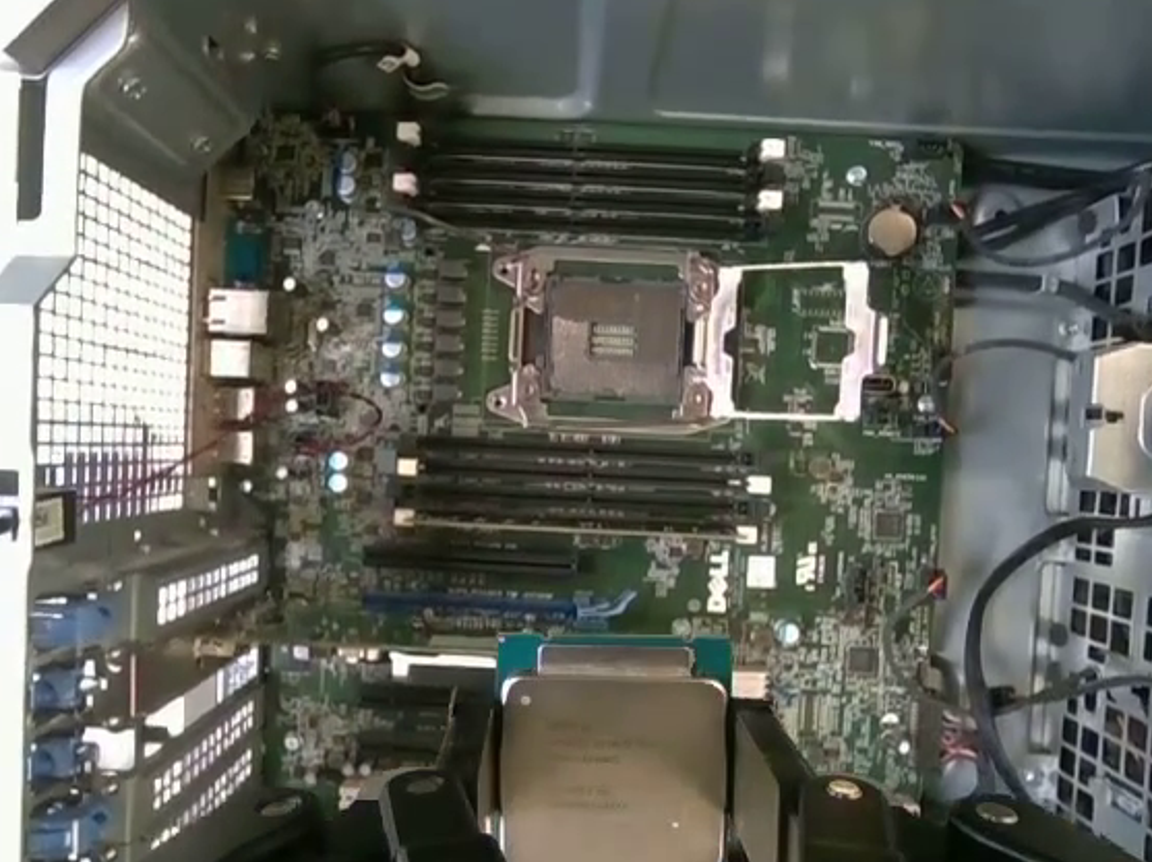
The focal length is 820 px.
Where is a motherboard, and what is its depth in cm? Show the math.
Position in the image: (600, 375)
Endpoints: (263, 446), (939, 467)
Size in pixels = sqrt((939 - 263)^2 + (467 - 446)^2) = 676 px
Actual size: about 28.8 cm
Distance = focal length * actual size / size in pixels = 820 * 28.8 / 676 = 34.9 cm
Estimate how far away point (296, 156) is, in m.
0.344
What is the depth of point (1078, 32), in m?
0.259
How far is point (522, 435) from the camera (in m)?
0.348
